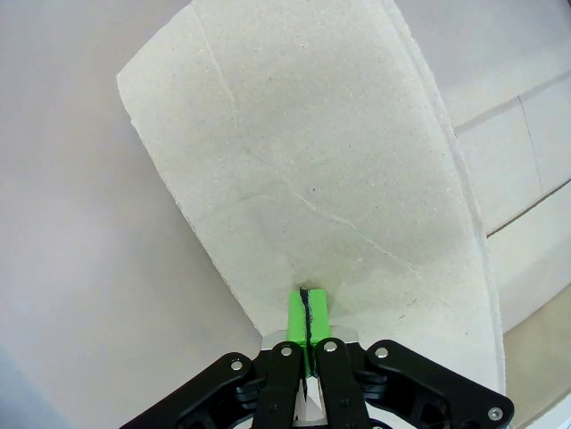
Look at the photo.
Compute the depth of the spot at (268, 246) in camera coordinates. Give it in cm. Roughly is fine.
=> 15cm
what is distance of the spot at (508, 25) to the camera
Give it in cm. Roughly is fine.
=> 17cm
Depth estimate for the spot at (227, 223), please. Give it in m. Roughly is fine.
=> 0.15m
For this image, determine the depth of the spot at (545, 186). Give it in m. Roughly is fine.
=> 0.22m
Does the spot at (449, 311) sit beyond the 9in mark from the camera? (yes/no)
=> no
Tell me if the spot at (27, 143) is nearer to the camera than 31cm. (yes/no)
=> yes
